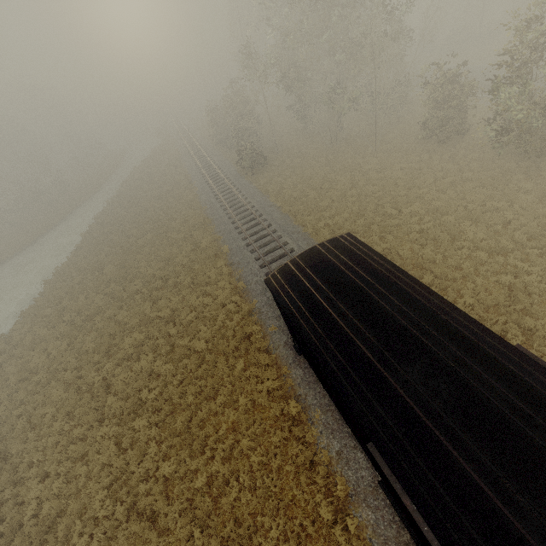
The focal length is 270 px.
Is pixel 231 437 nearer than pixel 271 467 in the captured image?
No

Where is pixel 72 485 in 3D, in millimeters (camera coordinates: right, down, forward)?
(-8492, 8961, 11539)

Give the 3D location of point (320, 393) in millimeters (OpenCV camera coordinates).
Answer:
(1890, 4819, 10898)

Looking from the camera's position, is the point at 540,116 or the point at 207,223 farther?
the point at 207,223

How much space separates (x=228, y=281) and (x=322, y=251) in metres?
10.3

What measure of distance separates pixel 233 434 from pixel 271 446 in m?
1.84

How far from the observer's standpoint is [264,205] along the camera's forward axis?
23562 millimetres

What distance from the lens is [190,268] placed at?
20.6 metres

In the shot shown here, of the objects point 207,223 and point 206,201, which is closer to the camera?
point 207,223

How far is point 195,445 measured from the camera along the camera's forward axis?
36.8 feet

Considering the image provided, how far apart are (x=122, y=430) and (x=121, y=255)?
17.6 m

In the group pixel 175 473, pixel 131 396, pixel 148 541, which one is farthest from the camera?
pixel 131 396

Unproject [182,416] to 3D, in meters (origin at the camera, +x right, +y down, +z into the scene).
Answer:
(-3.96, 6.26, 11.89)

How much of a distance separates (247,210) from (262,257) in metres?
7.30

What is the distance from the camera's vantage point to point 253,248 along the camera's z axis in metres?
19.0

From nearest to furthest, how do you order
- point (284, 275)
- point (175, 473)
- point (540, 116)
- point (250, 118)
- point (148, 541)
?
1. point (284, 275)
2. point (148, 541)
3. point (175, 473)
4. point (540, 116)
5. point (250, 118)

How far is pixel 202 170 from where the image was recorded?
34.2 m

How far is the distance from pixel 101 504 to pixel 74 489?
187cm

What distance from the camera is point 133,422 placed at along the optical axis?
12.5m

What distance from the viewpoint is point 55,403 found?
49.8 feet
